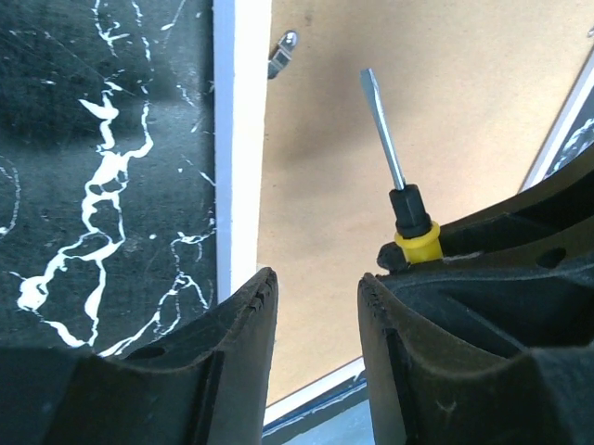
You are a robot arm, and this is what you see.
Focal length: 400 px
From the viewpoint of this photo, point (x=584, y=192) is 0.14 m away.
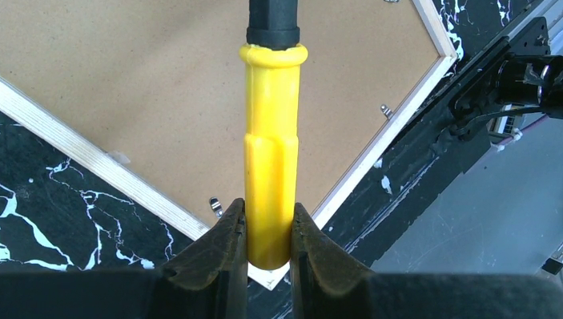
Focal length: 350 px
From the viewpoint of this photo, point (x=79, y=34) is 0.23 m away.
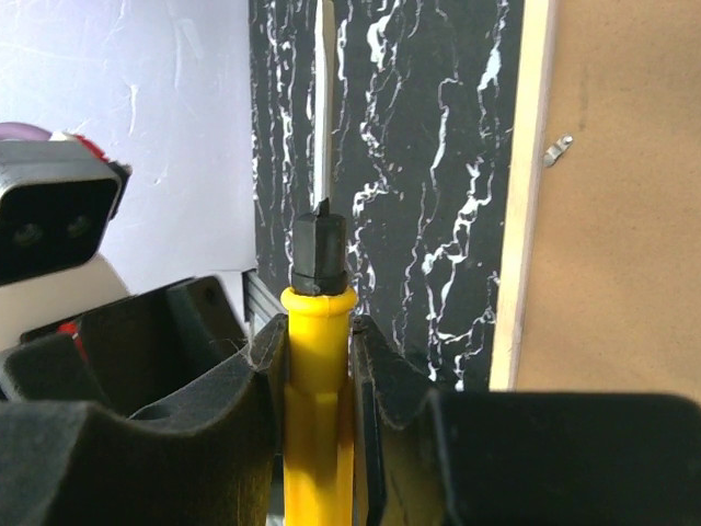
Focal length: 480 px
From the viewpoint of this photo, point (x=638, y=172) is 0.25 m away.
